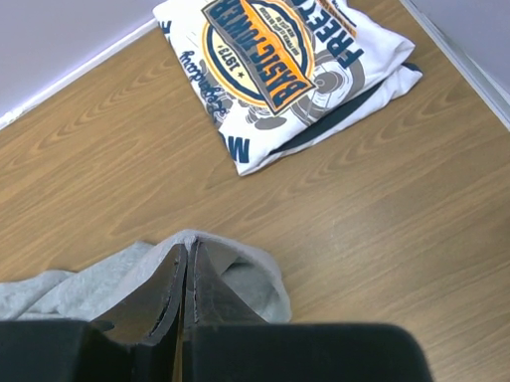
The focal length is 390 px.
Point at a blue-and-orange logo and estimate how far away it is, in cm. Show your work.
Location: (257, 49)
Endpoints: (218, 78), (298, 17)
Apparent size = sqrt((298 - 218)**2 + (78 - 17)**2) = 101 px
True size ~ 12.3 cm
Depth = focal length * true size / apparent size = 390 * 12.3 / 101 = 47.5 cm
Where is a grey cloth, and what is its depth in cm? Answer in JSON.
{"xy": [57, 293], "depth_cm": 46.8}
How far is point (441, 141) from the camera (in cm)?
41.3
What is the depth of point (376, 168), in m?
0.425
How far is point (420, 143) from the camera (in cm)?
41.9
